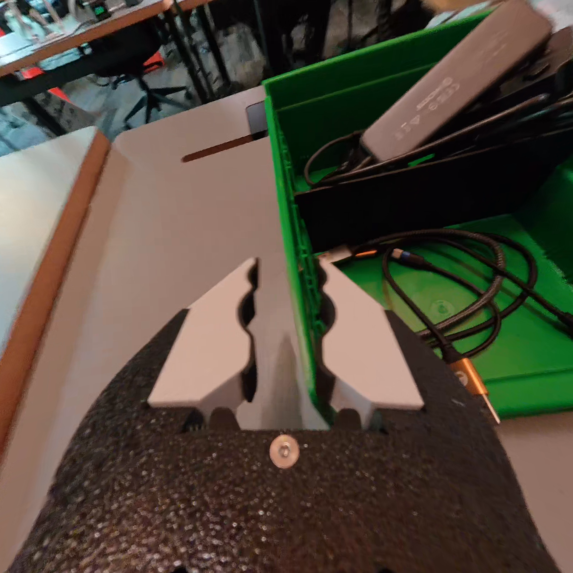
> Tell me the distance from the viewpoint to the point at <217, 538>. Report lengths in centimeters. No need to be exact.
4 centimeters
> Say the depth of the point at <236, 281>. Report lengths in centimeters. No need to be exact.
11 centimeters
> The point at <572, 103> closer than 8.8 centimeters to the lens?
no
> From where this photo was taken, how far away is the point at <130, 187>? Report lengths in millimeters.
382 millimeters
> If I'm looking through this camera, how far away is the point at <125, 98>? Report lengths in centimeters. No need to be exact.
259 centimeters
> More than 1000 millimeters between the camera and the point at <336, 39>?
yes
